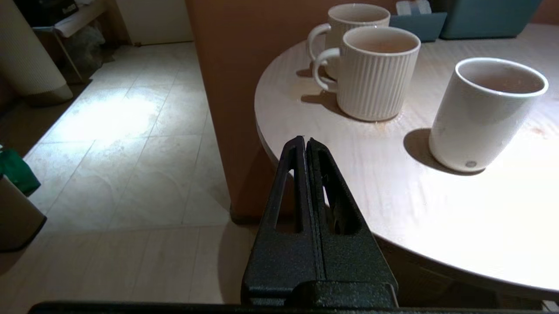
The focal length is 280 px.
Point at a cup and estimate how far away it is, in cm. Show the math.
Position in the image: (484, 114)
Edges: (446, 87), (514, 135)
Size in pixels = sqrt((514 - 446)**2 + (135 - 87)**2) = 83 px
Real size ~ 7.9 cm
Distance = focal length * real size / size in pixels = 280 * 7.9 / 83 = 26.7 cm
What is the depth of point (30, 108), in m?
1.773
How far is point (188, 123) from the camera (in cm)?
163.1
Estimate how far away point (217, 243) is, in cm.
107.5
